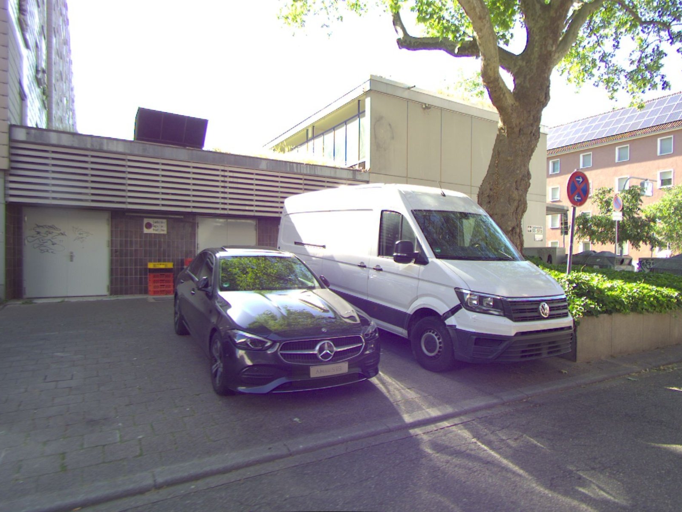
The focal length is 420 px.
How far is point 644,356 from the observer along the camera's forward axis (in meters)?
6.78

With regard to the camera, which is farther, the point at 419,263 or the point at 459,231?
the point at 459,231

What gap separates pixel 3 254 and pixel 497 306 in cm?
1084

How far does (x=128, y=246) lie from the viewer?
11.4 m

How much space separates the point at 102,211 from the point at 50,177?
1.57 m

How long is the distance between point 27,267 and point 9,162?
2499 mm

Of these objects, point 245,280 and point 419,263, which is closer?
point 419,263

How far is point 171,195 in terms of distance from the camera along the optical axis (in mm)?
11216

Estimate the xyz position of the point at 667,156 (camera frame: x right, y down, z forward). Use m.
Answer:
(27.93, -8.17, 36.54)

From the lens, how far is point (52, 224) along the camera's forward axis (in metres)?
10.6

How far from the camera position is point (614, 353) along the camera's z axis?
22.1 ft

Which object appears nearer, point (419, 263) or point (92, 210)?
point (419, 263)

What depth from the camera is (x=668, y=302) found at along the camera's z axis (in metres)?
7.68

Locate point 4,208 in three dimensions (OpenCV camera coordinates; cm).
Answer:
(-794, -107, 977)

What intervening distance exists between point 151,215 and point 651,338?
11886 mm

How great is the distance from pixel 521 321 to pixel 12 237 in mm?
11443

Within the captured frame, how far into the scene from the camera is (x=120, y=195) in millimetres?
10541

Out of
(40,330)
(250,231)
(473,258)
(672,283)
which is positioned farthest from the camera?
(250,231)

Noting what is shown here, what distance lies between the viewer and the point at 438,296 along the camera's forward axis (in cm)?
533

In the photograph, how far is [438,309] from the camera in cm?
530

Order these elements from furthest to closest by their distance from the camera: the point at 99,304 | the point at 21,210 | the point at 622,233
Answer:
the point at 622,233 → the point at 21,210 → the point at 99,304

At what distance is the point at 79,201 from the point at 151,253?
89.8 inches

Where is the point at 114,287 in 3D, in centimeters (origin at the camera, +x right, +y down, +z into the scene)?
(-615, 81, 1127)
